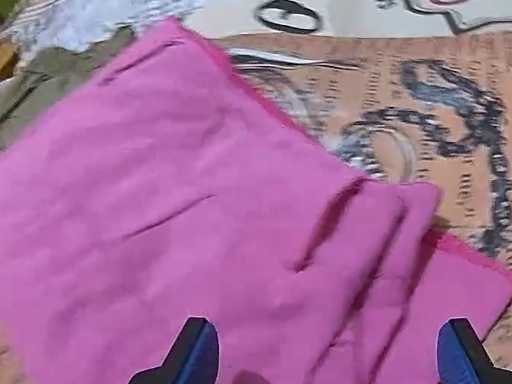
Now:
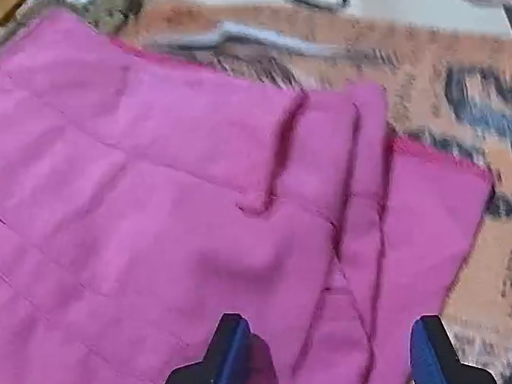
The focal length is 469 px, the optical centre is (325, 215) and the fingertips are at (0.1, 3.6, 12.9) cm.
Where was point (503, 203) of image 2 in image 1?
[452, 146]
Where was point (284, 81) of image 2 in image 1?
[280, 86]
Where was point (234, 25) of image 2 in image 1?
[233, 49]
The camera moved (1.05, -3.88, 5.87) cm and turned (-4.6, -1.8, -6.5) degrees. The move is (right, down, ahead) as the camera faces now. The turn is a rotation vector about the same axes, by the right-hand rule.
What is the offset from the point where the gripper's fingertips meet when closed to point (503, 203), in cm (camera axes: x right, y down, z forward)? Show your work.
Same point in image 1: (452, 146)
Lens distortion: small
Without the rotation = (452, 146) rotated by (4.6, 1.8, 6.5) degrees = (479, 122)
Disparity in y = 122 − 203 = -81 px
Pixels from centre = 122 − 215 = -93 px
Depth = (focal length × move down − pixels from centre × move ahead) / disparity = (469 × (-3.88) − (-93) × 5.87) / (-81) = (-1819.72 − (-545.91)) / (-81) = -1273.81 / (-81) = 15.7 cm
Right of the camera ≈ 6.2 cm
Down from the camera ≈ -0.4 cm
Offset = (right, down, depth) − fingertips = (6.2, -0.4, 15.7) − (0.1, 3.6, 12.9) = (6.1, -4.0, 2.8) cm
Between the fingers? no
